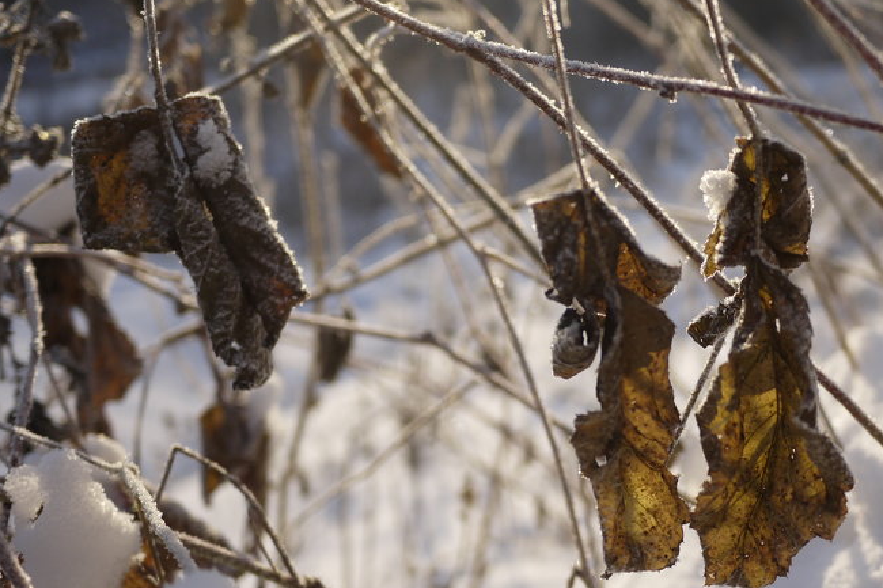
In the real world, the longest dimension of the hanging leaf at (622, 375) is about 7.6 cm.
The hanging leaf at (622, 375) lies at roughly 22.5 cm from the camera.
